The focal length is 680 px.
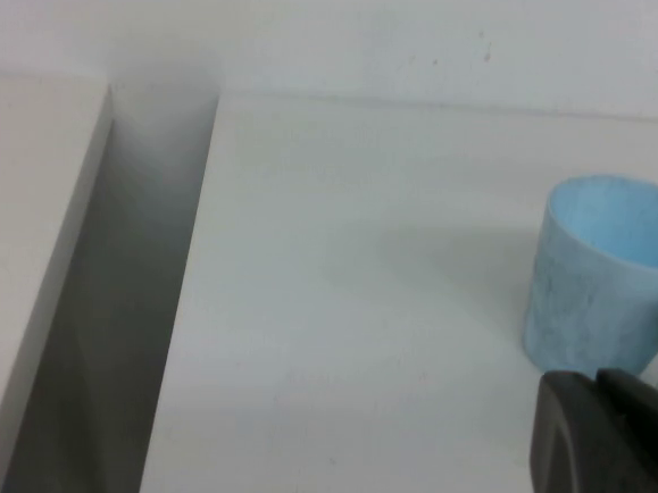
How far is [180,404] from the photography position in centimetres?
31.9

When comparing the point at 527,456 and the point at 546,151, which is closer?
the point at 527,456

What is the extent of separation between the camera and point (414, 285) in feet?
1.337

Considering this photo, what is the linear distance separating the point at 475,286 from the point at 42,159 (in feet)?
1.003

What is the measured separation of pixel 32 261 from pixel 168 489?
17.4cm

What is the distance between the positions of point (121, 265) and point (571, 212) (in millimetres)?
493

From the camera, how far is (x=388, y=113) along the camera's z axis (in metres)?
0.592

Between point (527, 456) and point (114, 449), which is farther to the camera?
point (114, 449)

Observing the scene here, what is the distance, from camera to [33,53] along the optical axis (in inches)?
22.25

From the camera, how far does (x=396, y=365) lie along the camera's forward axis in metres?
0.354

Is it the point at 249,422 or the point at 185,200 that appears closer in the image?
the point at 249,422

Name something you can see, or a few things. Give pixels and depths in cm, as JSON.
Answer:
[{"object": "light blue cup", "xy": [605, 274], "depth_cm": 30.1}]

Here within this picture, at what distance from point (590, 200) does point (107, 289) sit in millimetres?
530

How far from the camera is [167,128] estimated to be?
0.613 m

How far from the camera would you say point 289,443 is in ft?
1.010

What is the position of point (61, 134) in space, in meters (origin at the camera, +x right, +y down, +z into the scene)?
(-0.197, -0.083, 0.508)

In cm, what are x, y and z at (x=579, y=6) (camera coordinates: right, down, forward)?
(20.2, -19.5, 56.4)

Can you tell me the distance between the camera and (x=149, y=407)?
0.844 meters
